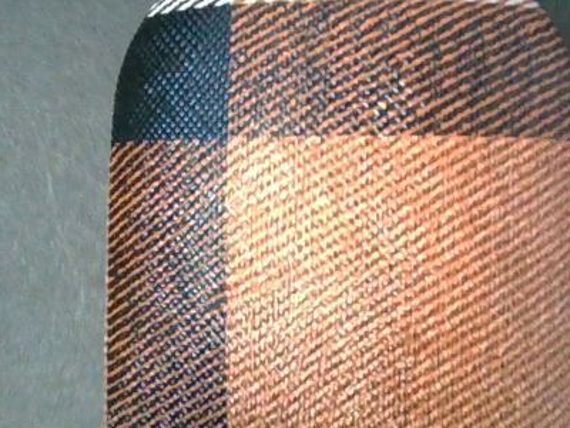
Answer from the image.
Q1. Camera-to-surface at (526, 284) range (centimeters)? Reply in plain English.
A1. I'd estimate 8 cm.

Q2. Give the depth of the surface at (291, 179) relative to the camera. Answer in centimeters. Reply in plain English.
A2. That's 8 cm.

Q3. I want to know how far the surface at (67, 420) is from the surface at (39, 140). Answer in centimeters. Reply in plain English.
A3. Roughly 5 cm.

Q4. Estimate the camera's range to the surface at (200, 160). Answer in centimeters. Reply in plain English.
A4. 8 cm.

Q5. I need to know which is nearer the camera, the surface at (510, 210) or the surface at (67, 420). Reply in plain English.
A5. The surface at (510, 210) sits closer.

Q6. Which object has the greater depth, the surface at (39, 140) or the surface at (244, 30)? Reply in plain English.
A6. I think the surface at (39, 140).

Q7. In the actual world, the surface at (244, 30) is how far from the surface at (510, 210) (centimeters)? Reply in plain English.
A7. Around 4 cm, point to point.

